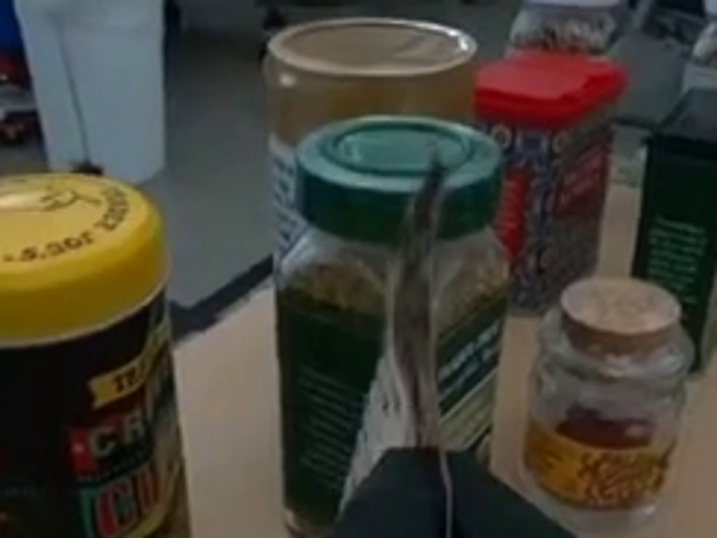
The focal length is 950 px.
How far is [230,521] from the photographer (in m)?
0.264

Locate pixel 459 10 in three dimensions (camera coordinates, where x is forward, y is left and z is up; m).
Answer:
(4.382, -0.455, 1.158)

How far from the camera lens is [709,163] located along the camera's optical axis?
29.5 centimetres

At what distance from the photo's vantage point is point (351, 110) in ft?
0.827

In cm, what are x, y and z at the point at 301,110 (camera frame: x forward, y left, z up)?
(25.7, 1.5, 4.2)

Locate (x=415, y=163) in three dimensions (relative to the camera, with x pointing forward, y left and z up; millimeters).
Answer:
(201, -12, 22)

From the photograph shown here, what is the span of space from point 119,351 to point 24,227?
0.088ft

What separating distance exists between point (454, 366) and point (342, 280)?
0.107 feet

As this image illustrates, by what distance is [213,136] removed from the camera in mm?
3173

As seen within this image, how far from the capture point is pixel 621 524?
0.834 feet

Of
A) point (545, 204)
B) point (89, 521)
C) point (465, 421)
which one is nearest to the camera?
point (89, 521)

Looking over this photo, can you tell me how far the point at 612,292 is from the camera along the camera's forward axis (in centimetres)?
25.0

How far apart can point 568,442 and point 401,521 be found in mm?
174

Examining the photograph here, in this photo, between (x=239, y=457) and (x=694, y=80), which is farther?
(x=694, y=80)

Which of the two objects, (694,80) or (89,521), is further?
(694,80)

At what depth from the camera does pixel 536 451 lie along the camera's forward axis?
0.258m

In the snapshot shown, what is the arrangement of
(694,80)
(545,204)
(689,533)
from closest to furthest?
(689,533), (545,204), (694,80)

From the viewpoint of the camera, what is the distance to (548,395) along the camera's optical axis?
0.821ft

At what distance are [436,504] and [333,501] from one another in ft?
0.501

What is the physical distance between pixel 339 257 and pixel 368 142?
0.027 meters

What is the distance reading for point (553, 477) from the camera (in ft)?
0.836

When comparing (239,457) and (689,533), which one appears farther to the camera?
(239,457)

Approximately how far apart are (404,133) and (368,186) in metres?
0.030
